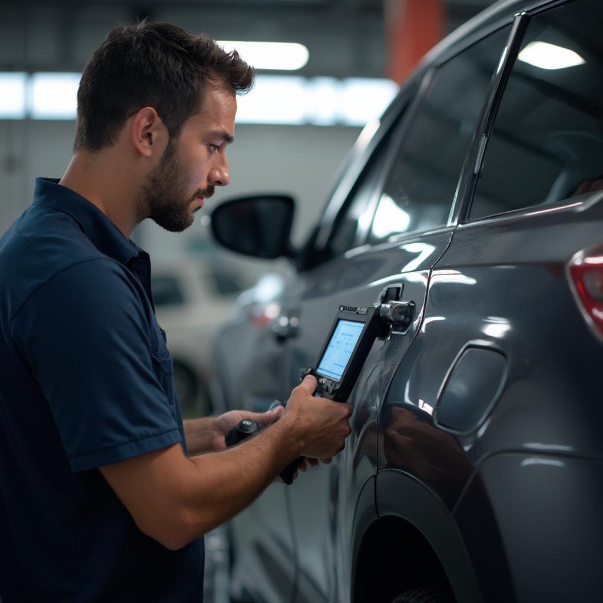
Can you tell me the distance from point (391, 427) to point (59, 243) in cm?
59

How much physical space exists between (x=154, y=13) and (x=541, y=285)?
13.0m

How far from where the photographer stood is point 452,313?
1.04 meters

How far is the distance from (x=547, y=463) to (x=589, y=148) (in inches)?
21.1

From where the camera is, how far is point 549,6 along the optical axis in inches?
48.1

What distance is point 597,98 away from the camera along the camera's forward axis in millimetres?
1093

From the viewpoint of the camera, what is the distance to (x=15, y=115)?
13.1m

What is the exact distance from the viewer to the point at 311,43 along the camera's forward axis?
1334cm

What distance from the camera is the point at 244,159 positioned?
14.1 m

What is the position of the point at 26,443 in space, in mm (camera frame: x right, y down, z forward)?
(-438, 226, 1160)

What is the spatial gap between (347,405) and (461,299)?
0.38m

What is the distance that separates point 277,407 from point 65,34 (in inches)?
508

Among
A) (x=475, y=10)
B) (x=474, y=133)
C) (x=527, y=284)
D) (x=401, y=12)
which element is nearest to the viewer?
(x=527, y=284)

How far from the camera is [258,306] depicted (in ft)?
8.75

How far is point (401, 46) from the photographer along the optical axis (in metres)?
8.53

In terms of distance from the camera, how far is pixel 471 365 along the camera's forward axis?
0.94m

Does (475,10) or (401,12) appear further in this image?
(475,10)

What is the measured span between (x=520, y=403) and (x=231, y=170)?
13.3 meters

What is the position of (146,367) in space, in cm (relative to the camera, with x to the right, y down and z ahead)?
(-23, 10, 109)

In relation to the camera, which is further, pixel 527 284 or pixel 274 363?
pixel 274 363

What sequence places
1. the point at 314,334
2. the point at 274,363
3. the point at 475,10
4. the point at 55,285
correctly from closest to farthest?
the point at 55,285, the point at 314,334, the point at 274,363, the point at 475,10

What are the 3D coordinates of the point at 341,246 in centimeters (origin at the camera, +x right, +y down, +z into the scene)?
(12, -16, 208)

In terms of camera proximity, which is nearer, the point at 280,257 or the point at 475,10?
the point at 280,257
